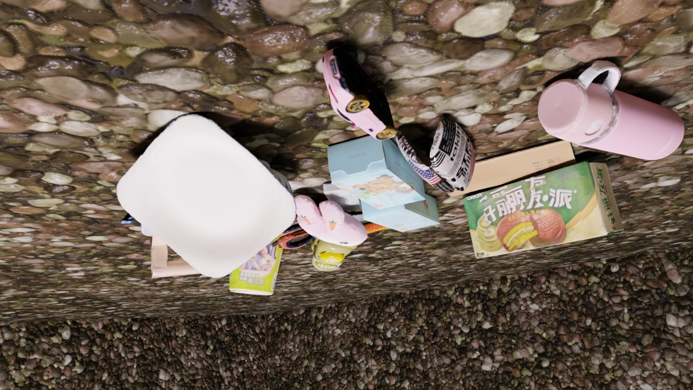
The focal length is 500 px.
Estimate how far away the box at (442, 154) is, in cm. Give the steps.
Opposite edges: (397, 145), (473, 145)
Actual size ≈ 9.6 cm
Apparent size = 473 - 397 = 76 px
Depth = focal length × actual size / apparent size = 500 × 9.6 / 76 = 63.2 cm
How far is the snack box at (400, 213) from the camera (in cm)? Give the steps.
Opposite edges: (363, 218), (437, 210)
Actual size ≈ 12.7 cm
Apparent size = √((437 - 363)² + (218 - 210)²) = 74 px
Depth = focal length × actual size / apparent size = 500 × 12.7 / 74 = 85.8 cm
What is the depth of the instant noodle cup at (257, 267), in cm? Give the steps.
Opposite edges: (229, 274), (277, 274)
Actual size ≈ 8.9 cm
Apparent size = 277 - 229 = 48 px
Depth = focal length × actual size / apparent size = 500 × 8.9 / 48 = 92.7 cm
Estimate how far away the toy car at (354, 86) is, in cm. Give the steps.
Opposite edges: (326, 51), (393, 137)
Actual size ≈ 9.6 cm
Apparent size = √((393 - 326)² + (137 - 51)²) = 109 px
Depth = focal length × actual size / apparent size = 500 × 9.6 / 109 = 44.0 cm
